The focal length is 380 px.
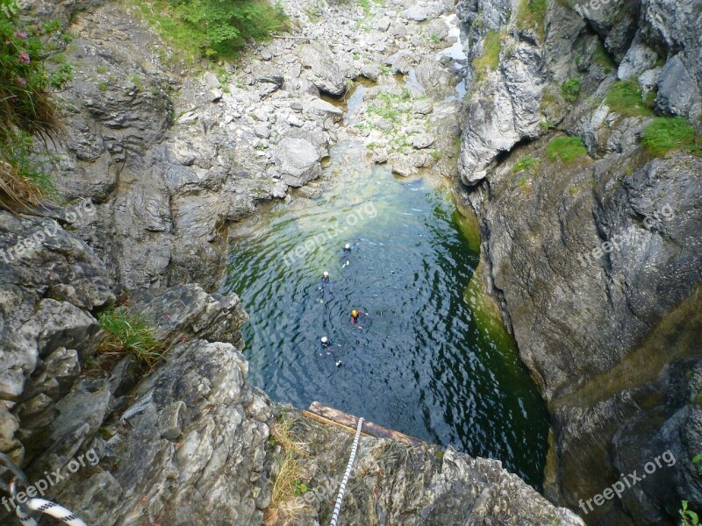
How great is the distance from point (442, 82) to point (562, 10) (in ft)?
53.5

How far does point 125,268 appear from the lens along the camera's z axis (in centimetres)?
1666

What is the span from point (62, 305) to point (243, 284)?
1263 cm

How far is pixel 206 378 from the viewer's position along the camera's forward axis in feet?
24.5

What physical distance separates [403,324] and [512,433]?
5790 millimetres

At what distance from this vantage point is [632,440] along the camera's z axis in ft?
31.5

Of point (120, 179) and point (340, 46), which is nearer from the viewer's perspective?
point (120, 179)

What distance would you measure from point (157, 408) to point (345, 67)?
3264cm

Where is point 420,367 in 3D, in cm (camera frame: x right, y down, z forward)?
(275, 414, 1505)

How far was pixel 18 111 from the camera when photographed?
20.1 ft

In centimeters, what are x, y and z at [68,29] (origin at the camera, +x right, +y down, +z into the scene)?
(-1535, -1272, 2077)

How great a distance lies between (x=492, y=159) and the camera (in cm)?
2095

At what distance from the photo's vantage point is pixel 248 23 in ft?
94.5

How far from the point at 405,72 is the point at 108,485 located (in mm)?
36401

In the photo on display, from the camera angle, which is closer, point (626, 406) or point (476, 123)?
point (626, 406)

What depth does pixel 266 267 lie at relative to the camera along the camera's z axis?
1948cm

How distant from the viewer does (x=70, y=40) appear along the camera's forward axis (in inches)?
782

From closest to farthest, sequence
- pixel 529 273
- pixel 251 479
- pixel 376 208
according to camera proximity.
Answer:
pixel 251 479, pixel 529 273, pixel 376 208

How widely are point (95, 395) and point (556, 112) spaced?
2048cm

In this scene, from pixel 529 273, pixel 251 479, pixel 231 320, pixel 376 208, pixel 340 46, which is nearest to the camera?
pixel 251 479

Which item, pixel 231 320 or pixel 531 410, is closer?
pixel 231 320

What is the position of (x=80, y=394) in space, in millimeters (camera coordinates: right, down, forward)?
(-4222, 2046, 5953)

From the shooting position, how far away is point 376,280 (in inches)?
740
